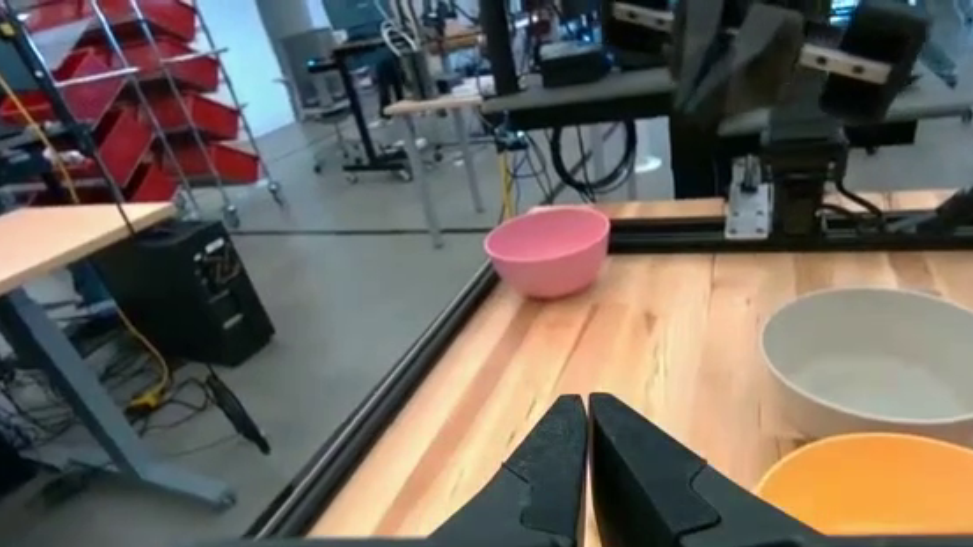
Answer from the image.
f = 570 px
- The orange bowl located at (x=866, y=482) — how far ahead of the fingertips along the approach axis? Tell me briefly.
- Around 20.1 centimeters forward.
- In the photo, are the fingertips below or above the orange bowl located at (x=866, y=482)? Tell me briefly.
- The fingertips appear above the orange bowl located at (x=866, y=482) in the photo.
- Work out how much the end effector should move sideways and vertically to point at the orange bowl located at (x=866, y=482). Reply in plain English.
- Needs 19.5 centimeters right and 15.9 centimeters down to point at the orange bowl located at (x=866, y=482).
